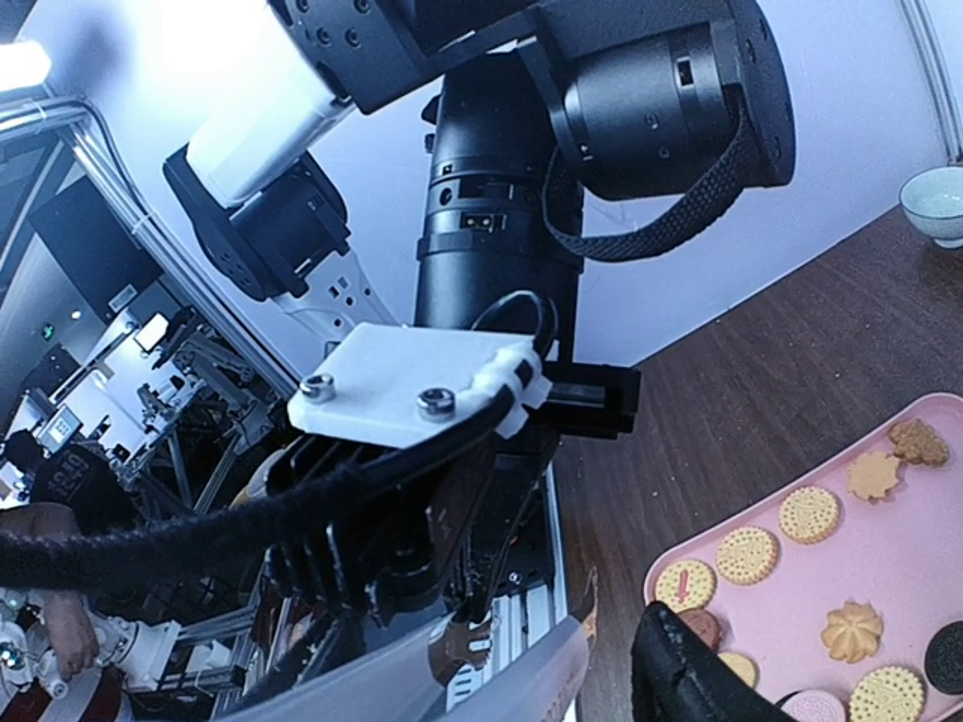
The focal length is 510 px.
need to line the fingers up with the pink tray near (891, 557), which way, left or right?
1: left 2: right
2
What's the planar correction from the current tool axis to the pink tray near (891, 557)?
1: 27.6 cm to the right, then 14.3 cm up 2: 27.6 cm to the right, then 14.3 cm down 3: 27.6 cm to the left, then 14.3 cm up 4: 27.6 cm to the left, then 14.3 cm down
2
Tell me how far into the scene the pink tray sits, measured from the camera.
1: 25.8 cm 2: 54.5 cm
1
